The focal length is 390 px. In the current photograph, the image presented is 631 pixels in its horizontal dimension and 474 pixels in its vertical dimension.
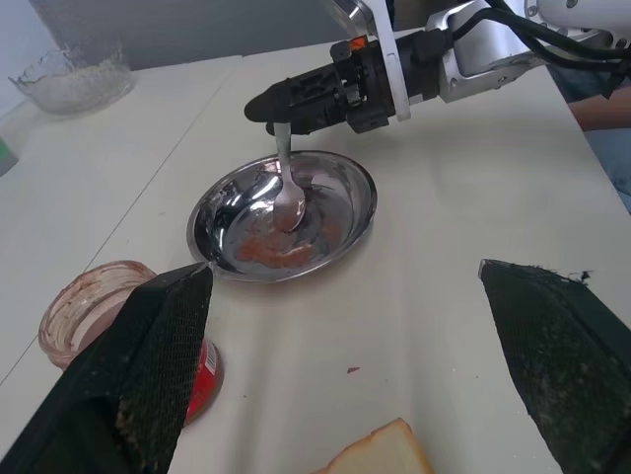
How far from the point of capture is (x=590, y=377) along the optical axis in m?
0.063

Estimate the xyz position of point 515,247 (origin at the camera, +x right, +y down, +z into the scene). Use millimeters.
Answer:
(125, 4, 242)

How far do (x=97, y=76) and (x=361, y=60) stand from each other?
1.516 feet

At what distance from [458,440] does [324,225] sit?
16.2 cm

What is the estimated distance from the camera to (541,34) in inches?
8.32

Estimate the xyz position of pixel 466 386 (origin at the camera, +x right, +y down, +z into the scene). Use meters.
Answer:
(0.073, 0.070, 0.188)

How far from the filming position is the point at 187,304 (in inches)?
3.28

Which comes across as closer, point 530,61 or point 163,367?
point 163,367

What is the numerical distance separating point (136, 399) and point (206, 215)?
0.789 feet

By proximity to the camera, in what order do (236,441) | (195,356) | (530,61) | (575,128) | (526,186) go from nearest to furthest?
1. (195,356)
2. (236,441)
3. (530,61)
4. (526,186)
5. (575,128)

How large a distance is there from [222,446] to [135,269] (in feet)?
0.317

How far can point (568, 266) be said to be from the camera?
0.739 ft

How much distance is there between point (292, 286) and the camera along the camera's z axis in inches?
10.04

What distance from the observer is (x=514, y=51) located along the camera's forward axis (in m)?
0.231

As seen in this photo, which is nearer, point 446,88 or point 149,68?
point 446,88

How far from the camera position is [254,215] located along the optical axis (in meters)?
0.308

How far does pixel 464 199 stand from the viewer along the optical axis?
0.279 meters

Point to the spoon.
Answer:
(287, 191)
